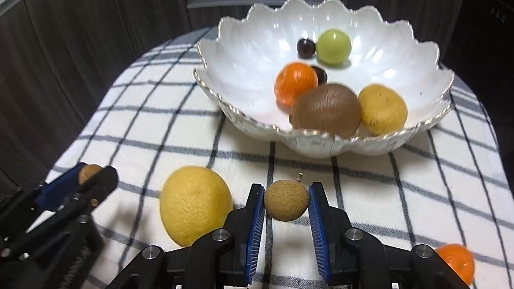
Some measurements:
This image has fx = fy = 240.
[INFO] the green fruit seen at (334, 46) - width: 0.05 metres
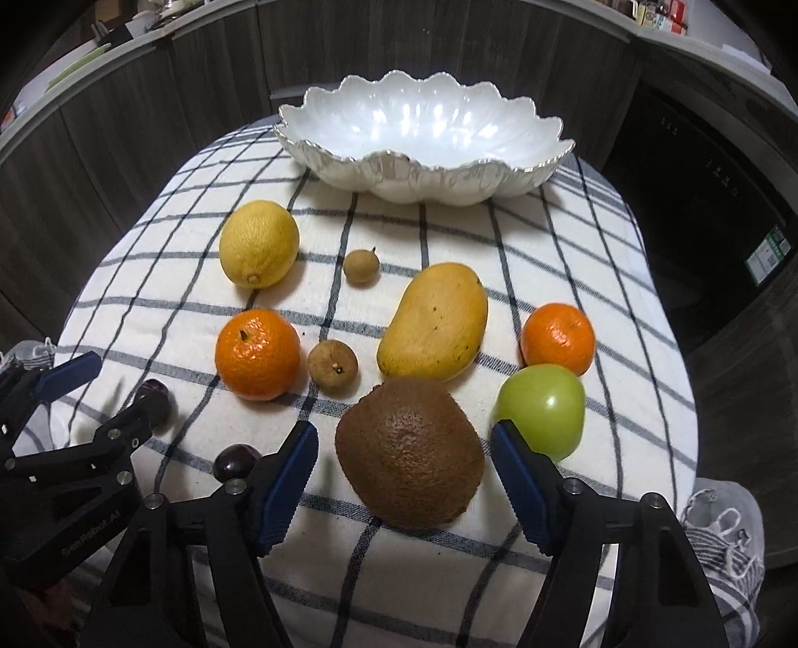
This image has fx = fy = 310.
[INFO] the small brown fruit seen at (361, 264) - width: 0.02 metres
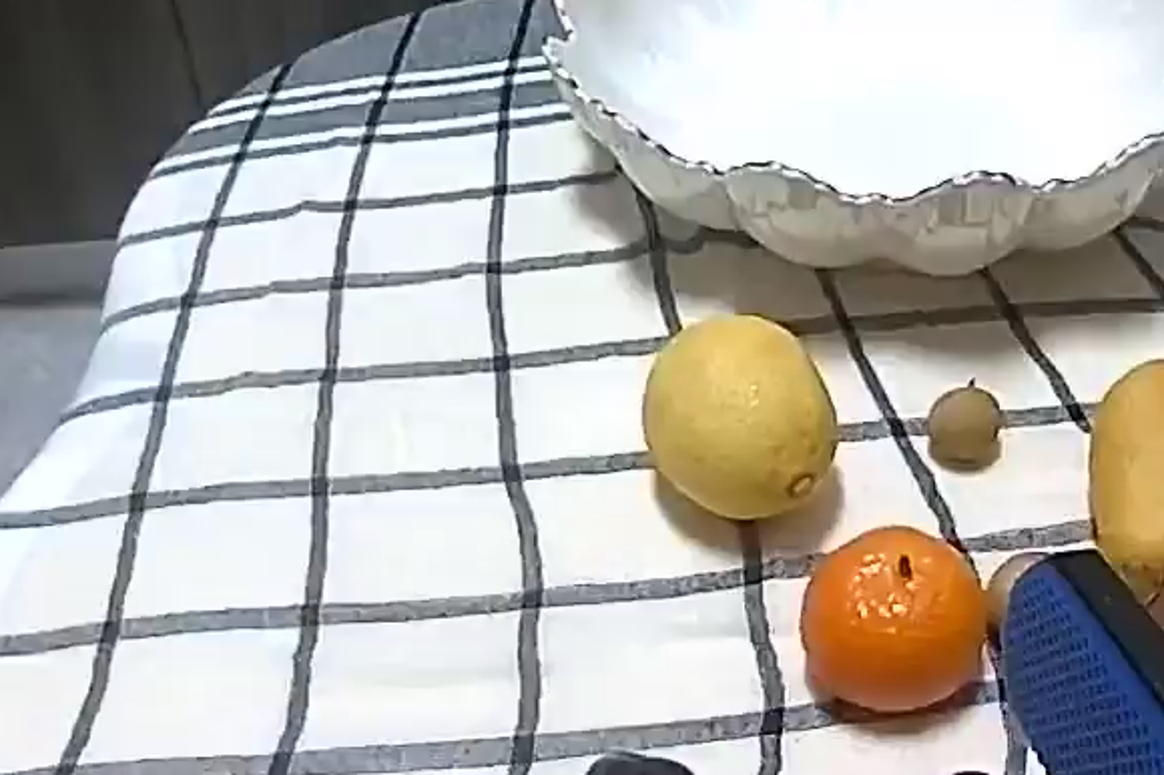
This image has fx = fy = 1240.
[INFO] the lemon seen at (737, 416) - width: 0.05 metres
